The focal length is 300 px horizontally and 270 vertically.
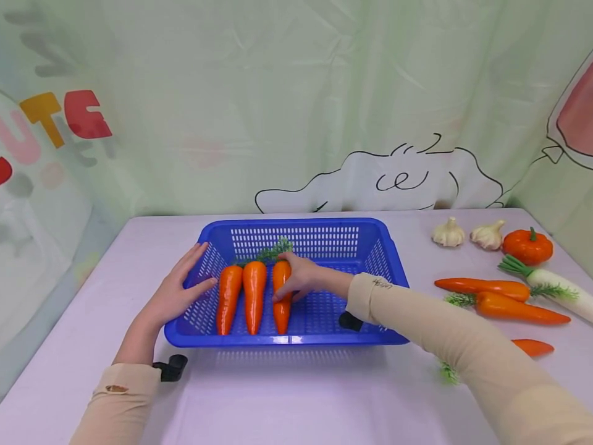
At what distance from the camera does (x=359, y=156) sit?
63.7 centimetres

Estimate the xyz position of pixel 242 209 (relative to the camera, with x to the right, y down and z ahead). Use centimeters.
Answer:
(-13.5, -3.5, 73.7)

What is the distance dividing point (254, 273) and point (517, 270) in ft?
1.65

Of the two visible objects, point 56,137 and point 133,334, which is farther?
point 56,137

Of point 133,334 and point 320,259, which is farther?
point 320,259

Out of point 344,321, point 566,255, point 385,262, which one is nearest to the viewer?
point 344,321

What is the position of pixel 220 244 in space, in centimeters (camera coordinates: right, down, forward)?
(-14.8, 4.8, 57.8)

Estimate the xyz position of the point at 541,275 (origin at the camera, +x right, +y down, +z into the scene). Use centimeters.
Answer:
(43.9, 10.6, 51.8)

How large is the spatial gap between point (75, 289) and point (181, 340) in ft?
1.04

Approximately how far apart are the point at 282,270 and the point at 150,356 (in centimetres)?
24.4

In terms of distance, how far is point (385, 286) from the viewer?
0.35 meters

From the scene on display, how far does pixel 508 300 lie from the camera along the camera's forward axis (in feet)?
1.61

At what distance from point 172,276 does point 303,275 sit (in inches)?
7.78

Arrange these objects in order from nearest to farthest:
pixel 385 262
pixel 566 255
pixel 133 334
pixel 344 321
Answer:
1. pixel 133 334
2. pixel 344 321
3. pixel 385 262
4. pixel 566 255

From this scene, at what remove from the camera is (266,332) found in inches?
19.56

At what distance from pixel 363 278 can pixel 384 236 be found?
171mm

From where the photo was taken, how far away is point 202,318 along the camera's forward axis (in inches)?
18.94

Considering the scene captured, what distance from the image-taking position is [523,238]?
57.9cm

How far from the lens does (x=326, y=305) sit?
1.747 feet

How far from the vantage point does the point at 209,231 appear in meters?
0.56

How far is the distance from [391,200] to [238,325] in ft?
1.53

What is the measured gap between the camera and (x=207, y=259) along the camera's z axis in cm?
53.7
